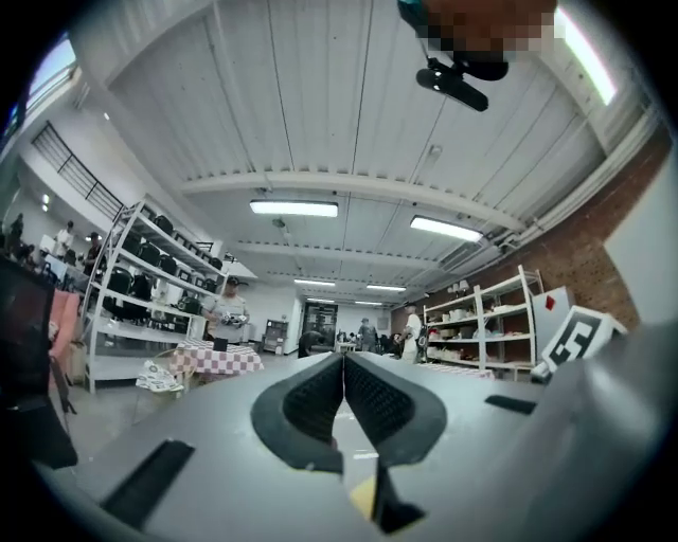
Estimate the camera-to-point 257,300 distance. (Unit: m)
5.29 metres
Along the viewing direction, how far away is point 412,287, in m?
4.79 metres
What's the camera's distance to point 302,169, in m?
1.75 metres
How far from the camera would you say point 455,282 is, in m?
3.78 metres
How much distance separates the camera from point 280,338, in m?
5.16 metres
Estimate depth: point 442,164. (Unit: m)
1.44 metres
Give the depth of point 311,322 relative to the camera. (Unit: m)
5.23 metres
